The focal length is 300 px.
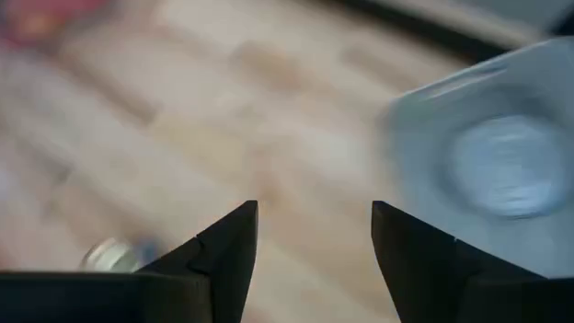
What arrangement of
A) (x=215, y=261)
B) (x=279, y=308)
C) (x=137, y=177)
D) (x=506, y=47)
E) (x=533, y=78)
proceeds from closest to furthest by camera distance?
1. (x=215, y=261)
2. (x=533, y=78)
3. (x=506, y=47)
4. (x=279, y=308)
5. (x=137, y=177)

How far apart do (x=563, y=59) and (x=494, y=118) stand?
2.78 inches

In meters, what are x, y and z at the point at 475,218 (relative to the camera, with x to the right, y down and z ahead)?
(0.170, 0.051, 0.268)

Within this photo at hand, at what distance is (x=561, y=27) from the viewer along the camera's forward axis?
260 millimetres

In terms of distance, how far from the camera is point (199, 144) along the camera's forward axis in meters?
0.356

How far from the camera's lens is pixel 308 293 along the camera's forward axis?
0.308 meters

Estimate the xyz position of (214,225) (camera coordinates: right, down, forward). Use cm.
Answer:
(-2.0, 1.8, 8.1)

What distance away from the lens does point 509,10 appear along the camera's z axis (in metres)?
0.273

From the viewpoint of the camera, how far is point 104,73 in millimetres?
406

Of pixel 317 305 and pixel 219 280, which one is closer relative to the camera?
pixel 219 280

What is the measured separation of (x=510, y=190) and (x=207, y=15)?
373 millimetres

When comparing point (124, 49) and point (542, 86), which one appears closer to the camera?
point (542, 86)

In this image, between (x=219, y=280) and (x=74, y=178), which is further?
(x=74, y=178)

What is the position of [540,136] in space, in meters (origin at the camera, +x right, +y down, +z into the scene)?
(0.213, -0.021, 0.249)

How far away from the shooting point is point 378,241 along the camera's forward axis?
0.097 metres

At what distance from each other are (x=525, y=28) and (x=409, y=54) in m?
0.097

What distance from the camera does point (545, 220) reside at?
251mm

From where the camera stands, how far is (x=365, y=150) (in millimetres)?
302

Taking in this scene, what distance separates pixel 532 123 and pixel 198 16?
1.212ft

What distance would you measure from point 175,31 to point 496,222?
1.344 ft

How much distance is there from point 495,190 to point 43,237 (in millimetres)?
553

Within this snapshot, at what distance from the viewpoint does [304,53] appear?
32.7cm

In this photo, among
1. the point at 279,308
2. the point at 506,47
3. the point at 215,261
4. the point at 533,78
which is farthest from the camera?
the point at 279,308
